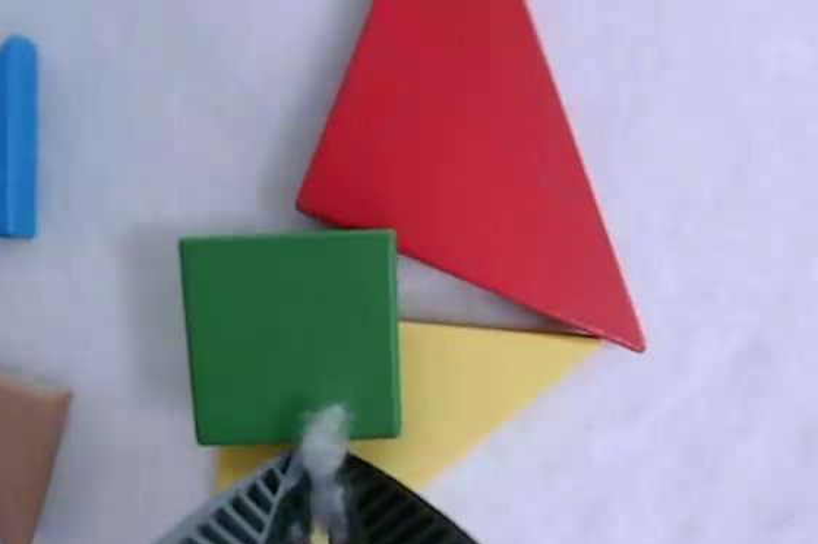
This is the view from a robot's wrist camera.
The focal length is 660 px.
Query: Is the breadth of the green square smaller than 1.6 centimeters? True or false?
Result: false
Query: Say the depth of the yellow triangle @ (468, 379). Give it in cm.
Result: 11.4
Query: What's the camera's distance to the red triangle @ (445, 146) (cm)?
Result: 10.8
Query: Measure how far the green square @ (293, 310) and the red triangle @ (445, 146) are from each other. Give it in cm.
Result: 3.7
